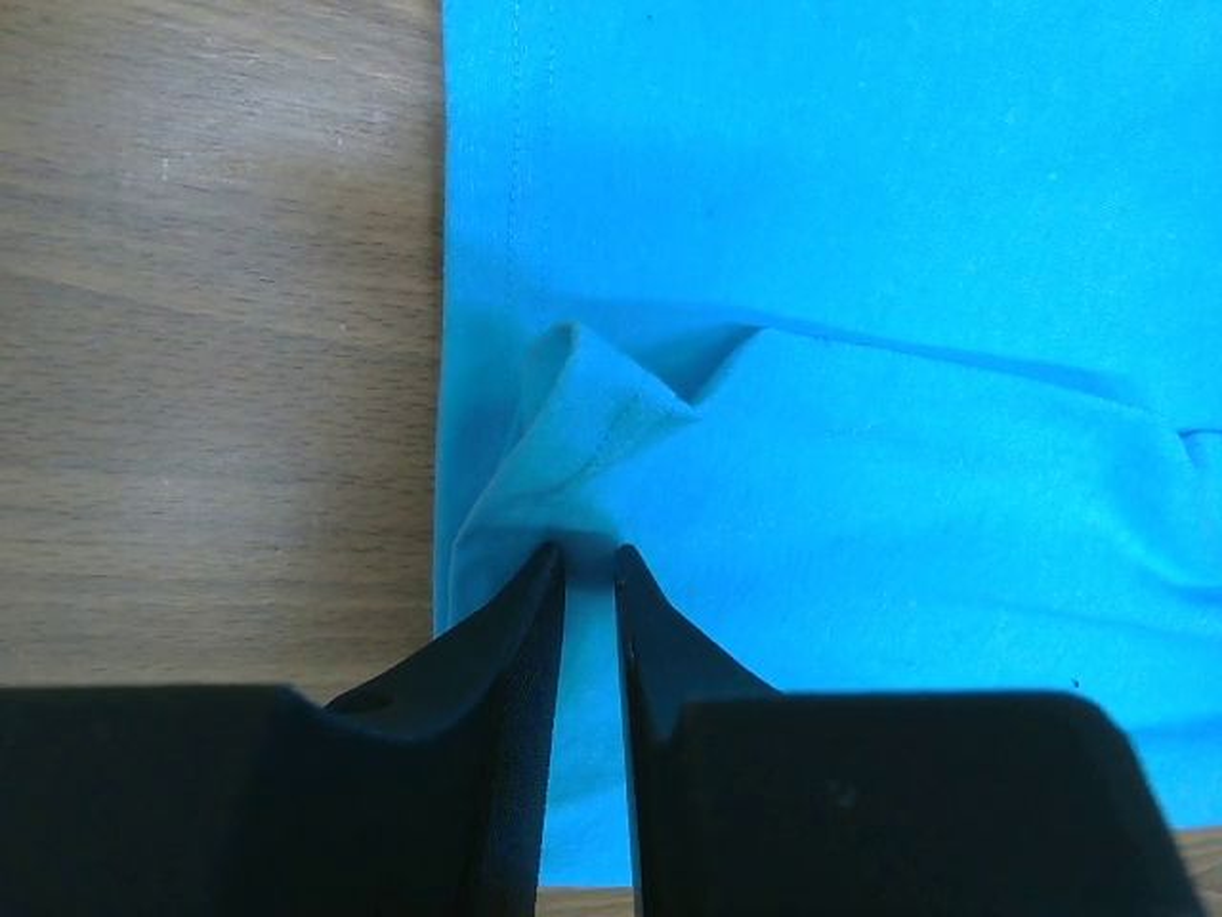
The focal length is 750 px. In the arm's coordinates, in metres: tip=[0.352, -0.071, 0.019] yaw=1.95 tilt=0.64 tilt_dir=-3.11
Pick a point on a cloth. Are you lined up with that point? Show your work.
Cloth: pixel (833, 291)
Going straight down, the gripper lands at: (582, 559)
Offset right in the image ≈ 0.051 m
Offset up in the image ≈ 0.052 m
Image right, in the arm's axes = (cos(yaw), sin(yaw)) = (cos(1.95), sin(1.95)) = (-0.370, 0.929)
Image up, in the arm's axes = (-sin(yaw), cos(yaw)) = (-0.929, -0.370)
Move = offset right × image right + offset up × image up = 0.051 × (-0.370, 0.929) + 0.052 × (-0.929, -0.370) = (-0.067, 0.028) m
Goal = tip + move = (0.352, -0.071) + (-0.067, 0.028) = (0.285, -0.043) m
Distance to move = √((-0.067)² + 0.028²) = 0.073 m
Lined up (within 0.02 m)? 0.073 ≥ 0.02, so no
